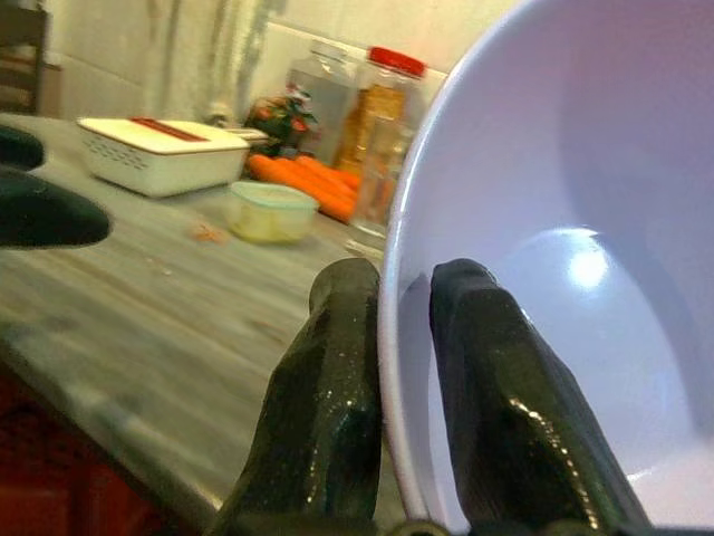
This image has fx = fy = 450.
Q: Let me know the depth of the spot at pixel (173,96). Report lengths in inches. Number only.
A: 41.4
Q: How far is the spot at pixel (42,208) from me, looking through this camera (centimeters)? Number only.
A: 16.3
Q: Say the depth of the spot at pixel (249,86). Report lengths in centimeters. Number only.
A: 99.9
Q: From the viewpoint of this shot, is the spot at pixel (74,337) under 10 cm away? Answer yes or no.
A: No
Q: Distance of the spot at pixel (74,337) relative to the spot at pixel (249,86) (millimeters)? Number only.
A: 866
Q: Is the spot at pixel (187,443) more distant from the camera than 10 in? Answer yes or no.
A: No
